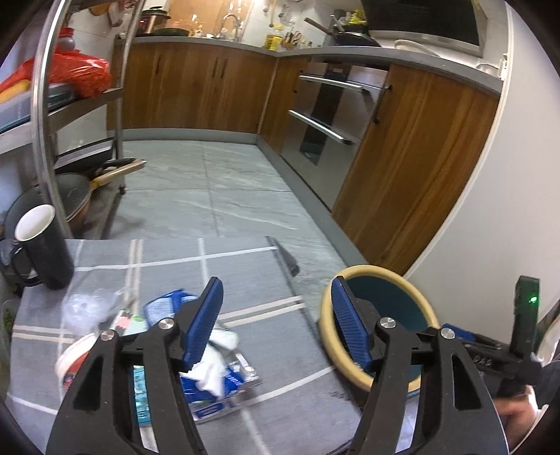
When the oven at x=333, y=112 and the bin at x=371, y=271 are compared by distance to the camera, the closer is the bin.
When the spot at pixel x=209, y=95 and the grey checked tablecloth at x=245, y=273 are compared by distance to the camera, the closer is the grey checked tablecloth at x=245, y=273.
When the spot at pixel x=410, y=128 and the spot at pixel x=438, y=120 are compared by distance to the camera, the closer is the spot at pixel x=438, y=120.
When the spot at pixel x=363, y=147 and the spot at pixel x=243, y=117 are compared by distance to the camera, the closer is the spot at pixel x=363, y=147.
When the spot at pixel x=227, y=295 and the spot at pixel x=151, y=119 are compared by distance to the camera, the closer is the spot at pixel x=227, y=295.
The vector from the bin at x=371, y=271 to the oven at x=333, y=112 has a length of 70 cm.
